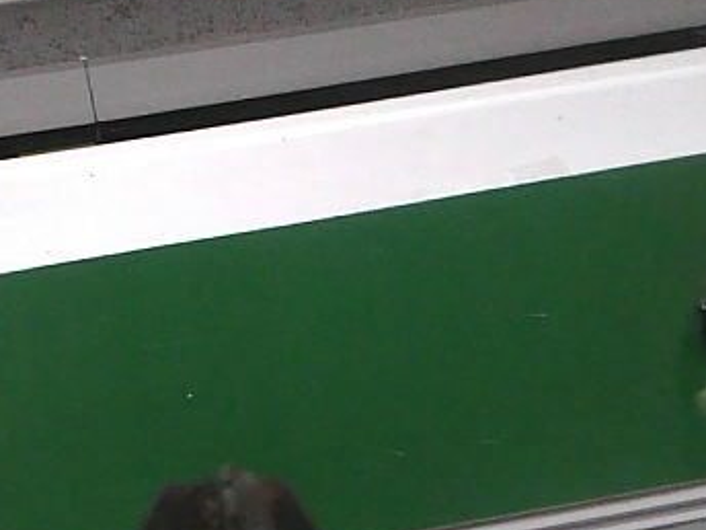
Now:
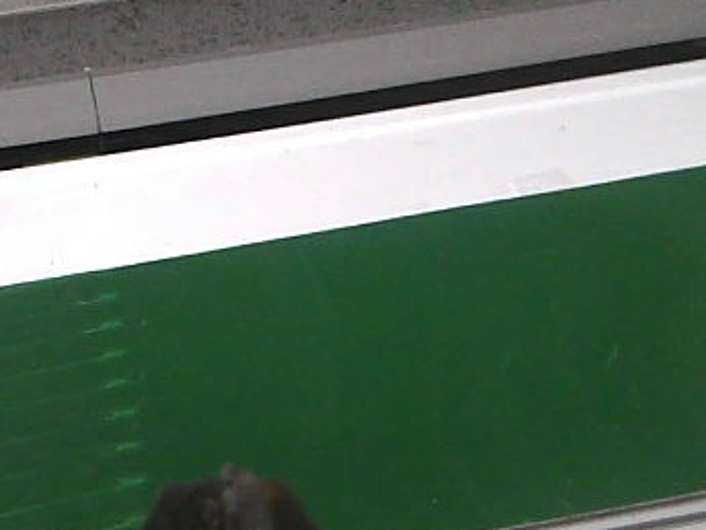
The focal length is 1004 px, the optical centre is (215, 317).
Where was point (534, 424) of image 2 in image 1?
[530, 412]
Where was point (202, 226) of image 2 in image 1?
[198, 216]
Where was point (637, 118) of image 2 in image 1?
[634, 106]
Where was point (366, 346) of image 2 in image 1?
[362, 334]
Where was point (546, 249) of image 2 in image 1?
[543, 237]
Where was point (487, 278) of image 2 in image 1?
[484, 266]
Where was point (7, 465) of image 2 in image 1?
[3, 454]
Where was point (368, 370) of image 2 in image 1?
[364, 359]
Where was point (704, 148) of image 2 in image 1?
[702, 137]
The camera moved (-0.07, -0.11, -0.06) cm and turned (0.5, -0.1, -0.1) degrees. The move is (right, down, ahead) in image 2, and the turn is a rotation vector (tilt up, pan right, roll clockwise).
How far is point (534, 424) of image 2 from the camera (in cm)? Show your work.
In image 1: (530, 412)
Lens distortion: small
Without the rotation = (530, 412) rotated by (-0.5, 0.1, 0.1) degrees = (532, 421)
Shift in y = 421 - 424 = -3 px, too small to triangulate
Depth by eye ≈ 34.2 cm
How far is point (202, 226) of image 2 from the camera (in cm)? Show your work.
In image 1: (198, 216)
Lens distortion: small
Without the rotation = (198, 216) rotated by (-0.5, 0.1, 0.1) degrees = (200, 225)
Shift in x = 200 - 202 = -2 px, too small to triangulate
Depth by eye ≈ 52.7 cm
